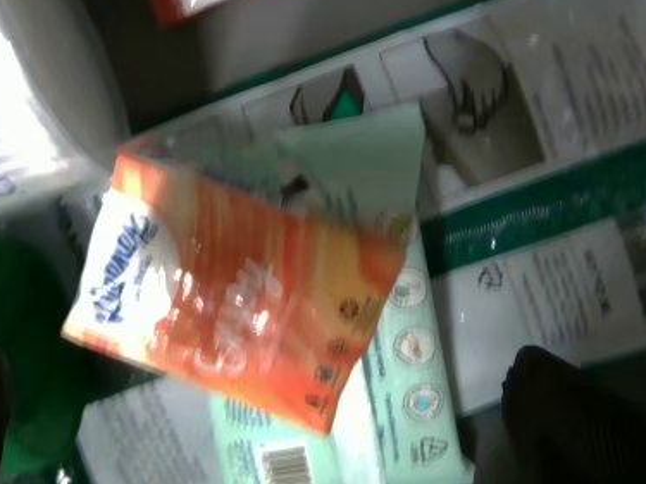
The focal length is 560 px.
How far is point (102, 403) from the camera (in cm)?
19.0
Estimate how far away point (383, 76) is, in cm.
18.1
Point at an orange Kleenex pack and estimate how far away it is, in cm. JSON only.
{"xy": [233, 295], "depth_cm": 13.3}
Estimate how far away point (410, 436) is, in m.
0.17
